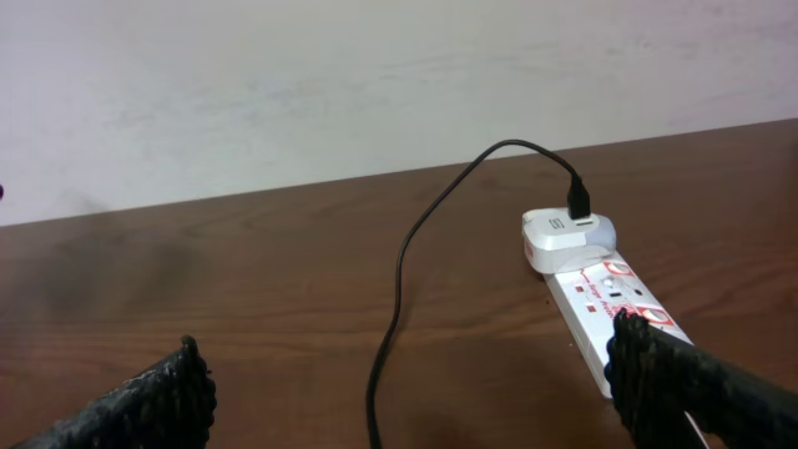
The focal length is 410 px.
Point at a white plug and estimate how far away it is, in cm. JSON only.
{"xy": [569, 243], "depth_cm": 32.0}
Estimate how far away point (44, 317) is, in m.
0.439
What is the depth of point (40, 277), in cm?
51.7
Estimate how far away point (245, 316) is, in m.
0.390
